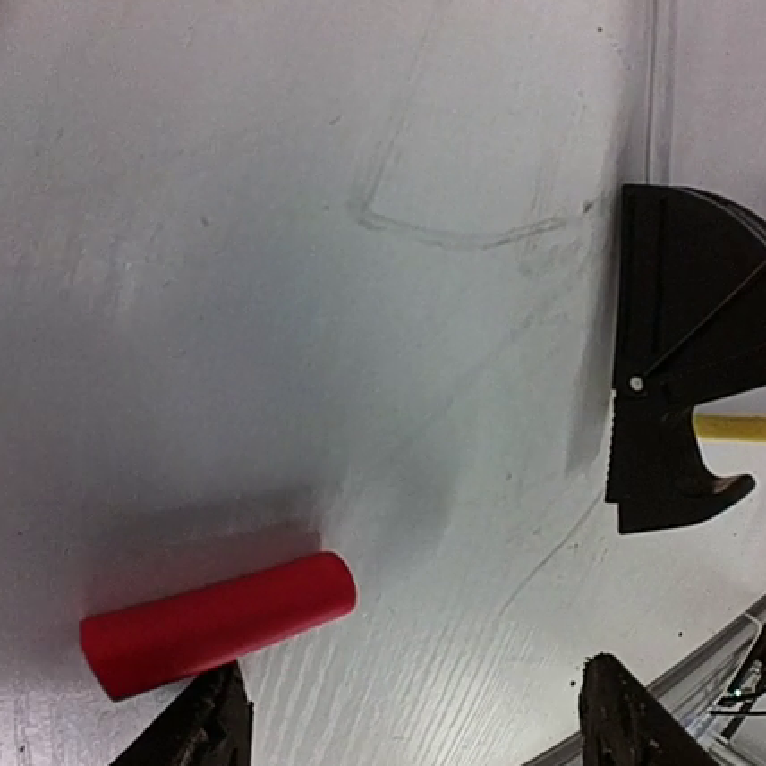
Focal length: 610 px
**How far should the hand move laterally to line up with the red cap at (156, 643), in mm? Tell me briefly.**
37 mm left.

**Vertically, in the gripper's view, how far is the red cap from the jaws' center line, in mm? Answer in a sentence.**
I'd say 22 mm up.

